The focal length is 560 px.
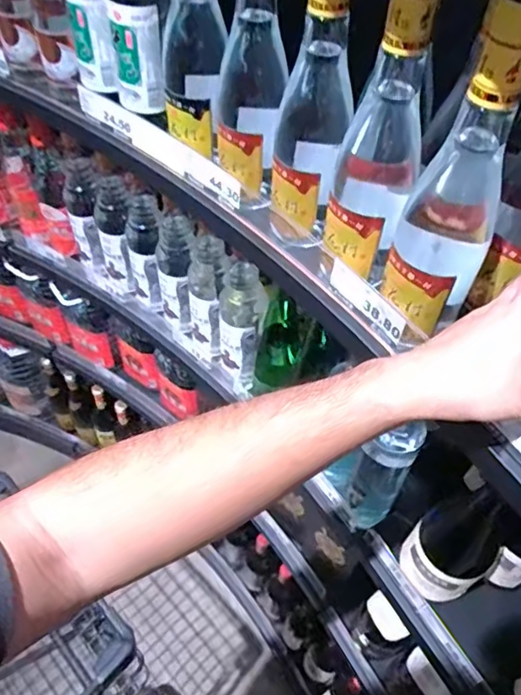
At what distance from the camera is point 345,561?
905 millimetres

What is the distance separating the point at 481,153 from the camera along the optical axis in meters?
0.380

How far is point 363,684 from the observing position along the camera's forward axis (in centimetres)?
98.0

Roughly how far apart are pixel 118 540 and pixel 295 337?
0.465 m

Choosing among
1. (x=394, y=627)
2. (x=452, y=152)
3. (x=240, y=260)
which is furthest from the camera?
(x=394, y=627)

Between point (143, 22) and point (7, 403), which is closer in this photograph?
point (143, 22)

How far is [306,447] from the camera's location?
1.126ft

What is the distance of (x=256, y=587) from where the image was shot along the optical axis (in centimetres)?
130.5

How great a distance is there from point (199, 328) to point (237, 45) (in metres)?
0.432

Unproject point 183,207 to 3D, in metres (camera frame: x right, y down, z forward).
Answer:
(-0.102, -0.186, 0.747)

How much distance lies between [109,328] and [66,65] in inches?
21.74

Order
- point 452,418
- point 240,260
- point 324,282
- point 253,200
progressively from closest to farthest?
point 452,418 < point 324,282 < point 253,200 < point 240,260

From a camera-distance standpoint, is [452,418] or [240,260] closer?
[452,418]

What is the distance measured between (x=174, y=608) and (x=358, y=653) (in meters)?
0.672

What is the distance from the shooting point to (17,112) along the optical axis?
2.791ft

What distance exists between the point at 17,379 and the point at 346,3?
138.6cm

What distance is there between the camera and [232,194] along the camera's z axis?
58.8cm

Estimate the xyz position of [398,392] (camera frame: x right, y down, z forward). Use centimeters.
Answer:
(8.6, 2.8, 34.6)

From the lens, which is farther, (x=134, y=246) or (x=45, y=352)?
(x=45, y=352)

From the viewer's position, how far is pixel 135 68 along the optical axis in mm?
612

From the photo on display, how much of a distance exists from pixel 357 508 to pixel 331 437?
0.416 metres

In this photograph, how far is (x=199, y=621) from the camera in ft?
4.824

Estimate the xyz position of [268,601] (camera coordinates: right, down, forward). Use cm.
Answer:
(2.0, 58.8, 129.3)
